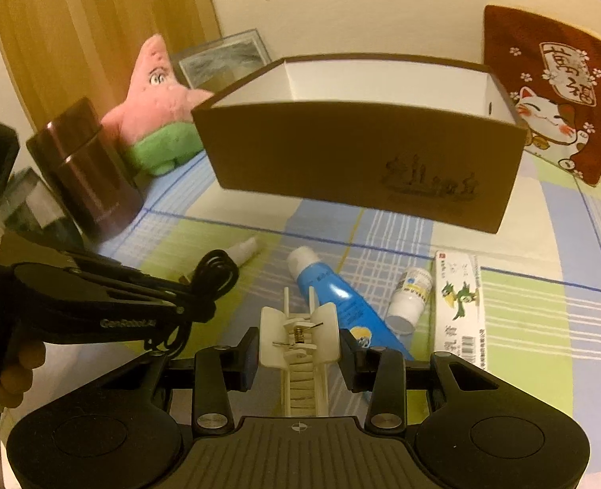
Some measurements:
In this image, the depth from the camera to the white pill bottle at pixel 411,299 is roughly 200 mm.
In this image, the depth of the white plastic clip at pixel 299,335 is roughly 132 mm.
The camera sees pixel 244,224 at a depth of 327 mm.
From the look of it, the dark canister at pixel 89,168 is 300 mm from the camera.
